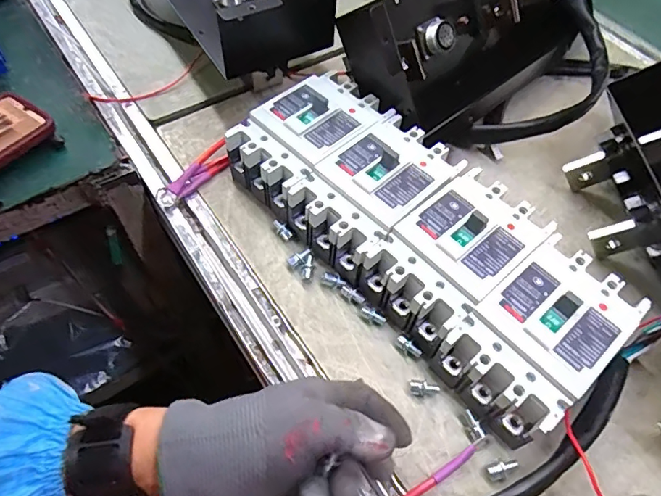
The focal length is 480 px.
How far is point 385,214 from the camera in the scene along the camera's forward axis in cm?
41.2

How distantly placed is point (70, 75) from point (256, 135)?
25.1cm

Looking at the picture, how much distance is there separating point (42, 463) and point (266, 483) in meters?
0.124

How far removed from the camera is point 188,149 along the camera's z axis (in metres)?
0.525

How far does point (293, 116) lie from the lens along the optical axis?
0.462m

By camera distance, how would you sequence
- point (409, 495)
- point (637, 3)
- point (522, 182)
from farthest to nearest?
point (637, 3)
point (522, 182)
point (409, 495)

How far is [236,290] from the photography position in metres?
0.450

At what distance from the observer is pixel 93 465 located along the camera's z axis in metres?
0.270

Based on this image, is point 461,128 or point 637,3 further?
point 637,3

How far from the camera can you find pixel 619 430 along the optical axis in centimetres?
39.0

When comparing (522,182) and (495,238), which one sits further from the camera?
(522,182)

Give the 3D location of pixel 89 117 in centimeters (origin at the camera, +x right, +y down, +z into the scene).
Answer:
(-25.7, -13.9, 51.4)

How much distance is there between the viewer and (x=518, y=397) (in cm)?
33.5

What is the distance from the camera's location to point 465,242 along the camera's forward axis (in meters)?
0.396

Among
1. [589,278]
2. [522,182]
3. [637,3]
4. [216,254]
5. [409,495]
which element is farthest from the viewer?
[637,3]

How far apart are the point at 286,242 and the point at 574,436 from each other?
11.21 inches

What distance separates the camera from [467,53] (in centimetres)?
60.7

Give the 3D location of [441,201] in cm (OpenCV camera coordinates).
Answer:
(9.7, -4.0, 41.8)

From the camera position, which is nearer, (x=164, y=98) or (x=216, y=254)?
(x=216, y=254)

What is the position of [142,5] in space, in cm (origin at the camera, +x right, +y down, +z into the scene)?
(-24.7, -31.9, 63.4)

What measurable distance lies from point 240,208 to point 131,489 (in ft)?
0.914

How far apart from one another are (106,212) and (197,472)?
60.5 cm

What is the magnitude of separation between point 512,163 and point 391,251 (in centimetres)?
23.3
